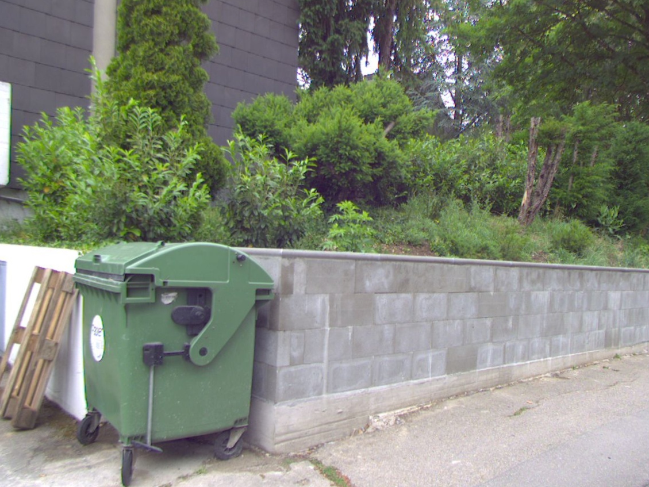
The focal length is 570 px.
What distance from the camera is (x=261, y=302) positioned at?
3.92 metres

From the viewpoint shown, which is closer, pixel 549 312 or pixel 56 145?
pixel 549 312

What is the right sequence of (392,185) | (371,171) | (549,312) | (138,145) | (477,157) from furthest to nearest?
(477,157) > (392,185) > (371,171) > (549,312) > (138,145)

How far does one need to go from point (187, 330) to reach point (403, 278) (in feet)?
6.72

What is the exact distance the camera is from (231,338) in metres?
3.74

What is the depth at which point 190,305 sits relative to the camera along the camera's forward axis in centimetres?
349

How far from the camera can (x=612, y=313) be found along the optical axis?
7.64 m

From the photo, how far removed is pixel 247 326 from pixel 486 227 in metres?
6.55

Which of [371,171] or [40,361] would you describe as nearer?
[40,361]

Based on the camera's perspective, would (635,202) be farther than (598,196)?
Yes

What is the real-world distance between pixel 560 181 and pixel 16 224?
11024 millimetres

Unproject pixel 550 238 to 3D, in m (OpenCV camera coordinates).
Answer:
(4.18, -0.09, 10.55)

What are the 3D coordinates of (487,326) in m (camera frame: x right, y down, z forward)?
(1.65, 0.81, 5.71)

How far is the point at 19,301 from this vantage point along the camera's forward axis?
611 cm

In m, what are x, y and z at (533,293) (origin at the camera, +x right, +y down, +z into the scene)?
(2.32, 0.54, 6.31)

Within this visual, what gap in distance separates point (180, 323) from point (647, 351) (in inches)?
291

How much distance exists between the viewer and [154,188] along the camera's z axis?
4.91 m

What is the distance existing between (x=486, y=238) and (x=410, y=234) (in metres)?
1.54

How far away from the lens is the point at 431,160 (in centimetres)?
1133

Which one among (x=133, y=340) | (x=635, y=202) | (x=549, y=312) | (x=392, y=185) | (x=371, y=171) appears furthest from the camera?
(x=635, y=202)

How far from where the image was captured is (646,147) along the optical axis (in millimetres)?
13970

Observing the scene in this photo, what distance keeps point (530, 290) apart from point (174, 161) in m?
3.96

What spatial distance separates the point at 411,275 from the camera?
4.95m
